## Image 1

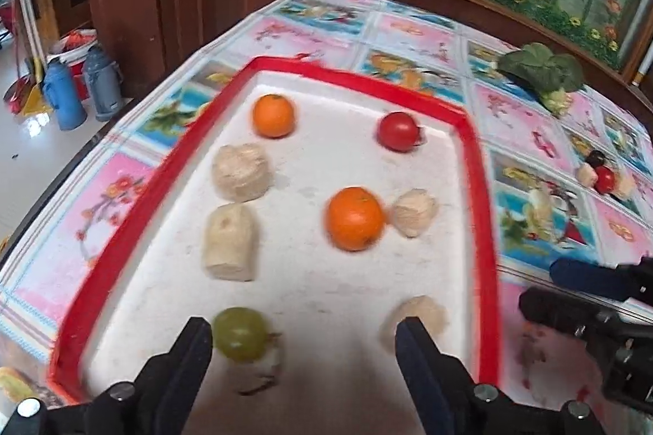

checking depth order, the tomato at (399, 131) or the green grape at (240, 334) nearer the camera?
The green grape.
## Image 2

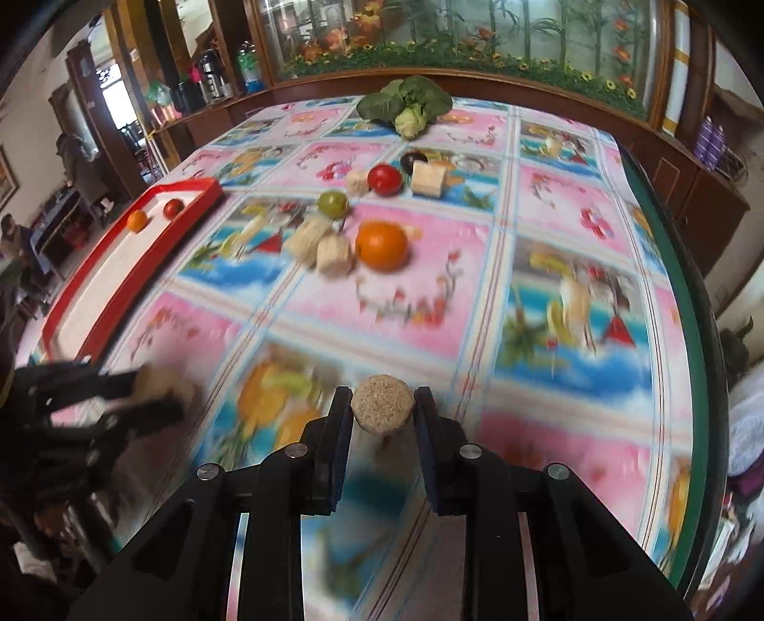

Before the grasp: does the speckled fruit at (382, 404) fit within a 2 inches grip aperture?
Yes.
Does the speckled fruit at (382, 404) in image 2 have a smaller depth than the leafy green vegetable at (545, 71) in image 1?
Yes.
